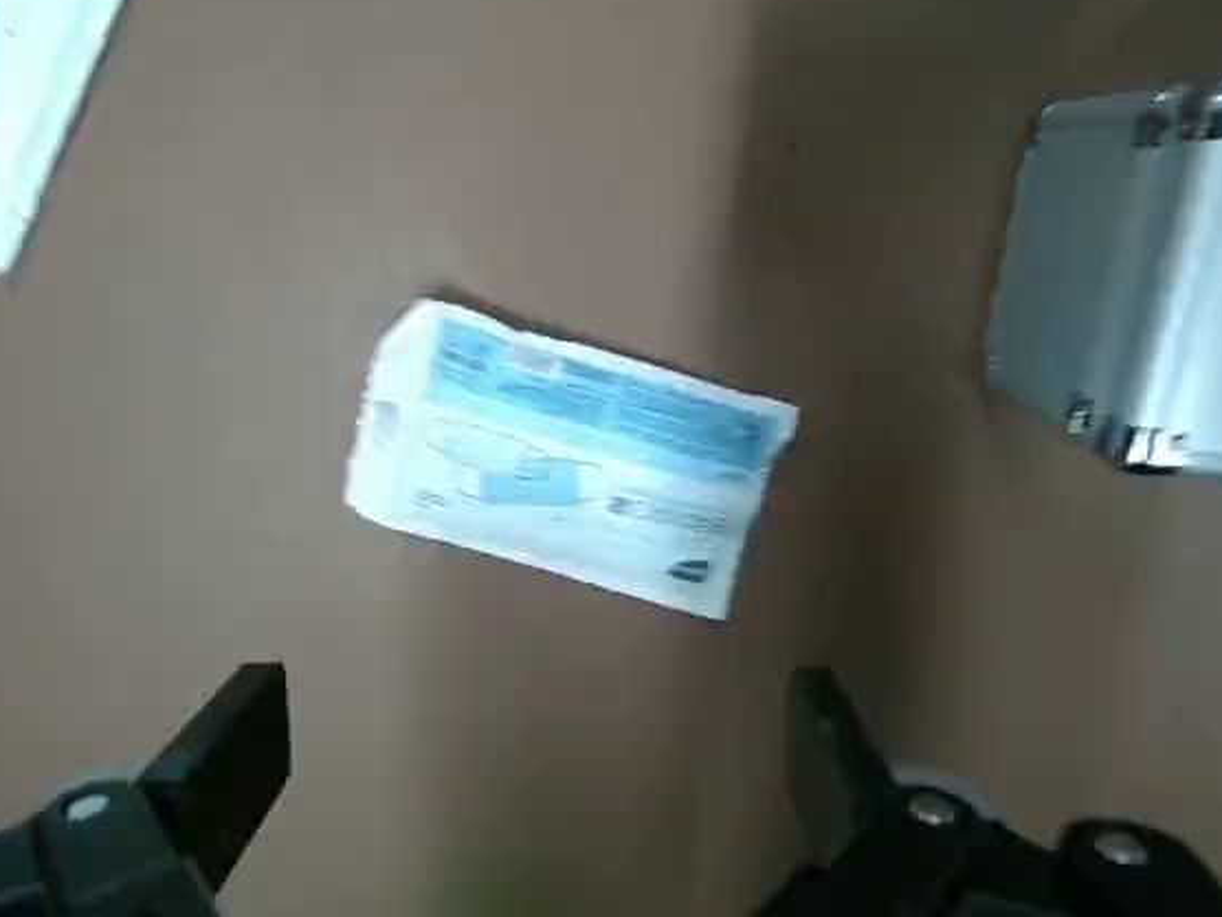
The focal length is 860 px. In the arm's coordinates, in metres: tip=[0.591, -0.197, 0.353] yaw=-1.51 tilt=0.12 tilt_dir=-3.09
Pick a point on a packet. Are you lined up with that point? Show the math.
Packet: at (572, 454)
Going straight down, the gripper lands at: (583, 345)
Offset right in the image ≈ -0.008 m
Offset up in the image ≈ -0.065 m
Image right, in the arm's axes = (cos(yaw), sin(yaw)) = (cos(-1.51), sin(-1.51)) = (0.061, -0.998)
Image up, in the arm's axes = (-sin(yaw), cos(yaw)) = (0.998, 0.061)
Move = offset right * image right + offset up * image up = -0.008 * (0.061, -0.998) + (-0.065) * (0.998, 0.061) = (-0.065, 0.004) m
New position = tip + move = (0.591, -0.197) + (-0.065, 0.004) = (0.526, -0.193) m
Length of the move = sqrt((-0.065)^2 + 0.004^2) = 0.065 m
Lined up (within 0.02 m)? 0.065 >= 0.02, so no
